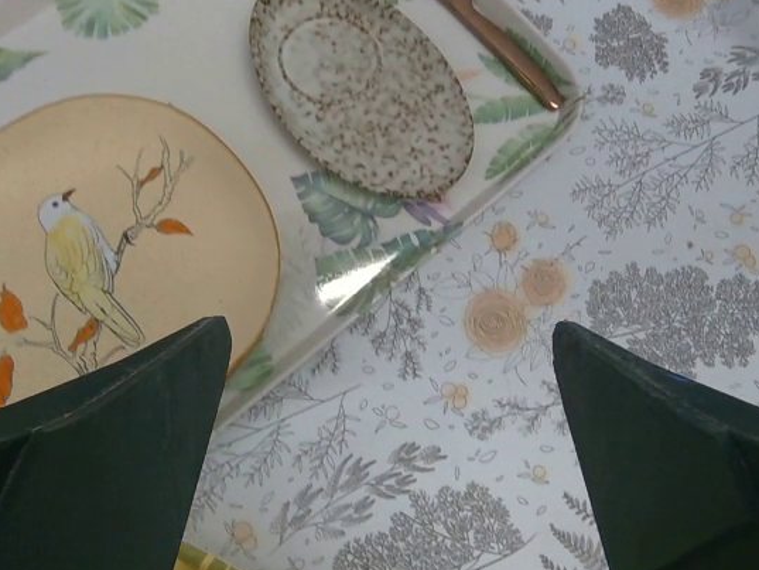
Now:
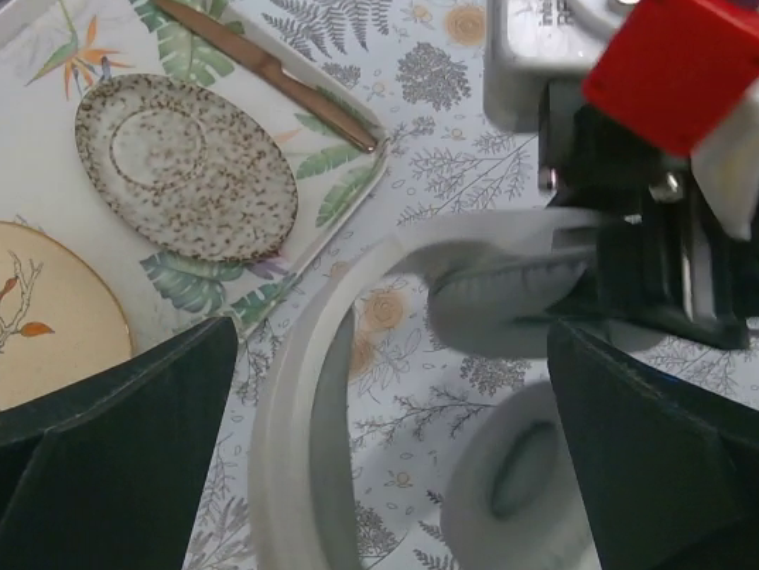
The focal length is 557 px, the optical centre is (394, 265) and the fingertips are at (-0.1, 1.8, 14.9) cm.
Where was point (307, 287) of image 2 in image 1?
[464, 242]
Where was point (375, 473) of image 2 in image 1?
[509, 460]
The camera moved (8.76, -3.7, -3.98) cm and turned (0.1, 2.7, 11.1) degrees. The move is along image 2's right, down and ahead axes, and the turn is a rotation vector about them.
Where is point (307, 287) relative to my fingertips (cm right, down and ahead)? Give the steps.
Match in image 1: (464, 242)
Lens distortion: small
With the camera's turn undone = (464, 242) rotated by (-0.1, -2.7, -11.1) degrees = (432, 233)
Shift in x = 432 - 307 = 125 px
Pixels from centre = 432 - 394 = 38 px
Depth = (focal length * move right - pixels from centre * move ahead) / shift = (557 * 8.76 - 38 * (-3.98)) / 125 = (4879.32 - (-151.24)) / 125 = 5030.56 / 125 = 40.2 cm
Right of the camera = (x - centre x) * depth / focal length = (307 - 394) * 40.2 / 557 = -6.3 cm
Down from the camera = (y - centre y) * depth / focal length = (287 - 265) * 40.2 / 557 = 1.6 cm
From the fingertips = (right, down, depth) - fingertips = (-6.3, 1.6, 40.2) - (-0.1, 1.8, 14.9) = (-6.2, -0.2, 25.3) cm
Would closing now pinch that exact spot? no
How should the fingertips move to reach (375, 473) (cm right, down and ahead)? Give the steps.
Match in image 1: (509, 460)
Lens distortion: small
With the camera's turn undone = (509, 460) rotated by (-0.1, -2.7, -11.1) degrees = (517, 436)
Shift in x = 517 - 375 = 142 px
Pixels from centre = 517 - 394 = 123 px
Depth = (focal length * move right - pixels from centre * move ahead) / shift = (557 * 8.76 - 123 * (-3.98)) / 142 = (4879.32 - (-489.54)) / 142 = 5368.86 / 142 = 37.8 cm
Right of the camera = (x - centre x) * depth / focal length = (375 - 394) * 37.8 / 557 = -1.3 cm
Down from the camera = (y - centre y) * depth / focal length = (473 - 265) * 37.8 / 557 = 14.1 cm
From the fingertips = (right, down, depth) - fingertips = (-1.3, 14.1, 37.8) - (-0.1, 1.8, 14.9) = (-1.2, 12.3, 22.9) cm
Would closing now pinch that exact spot? no
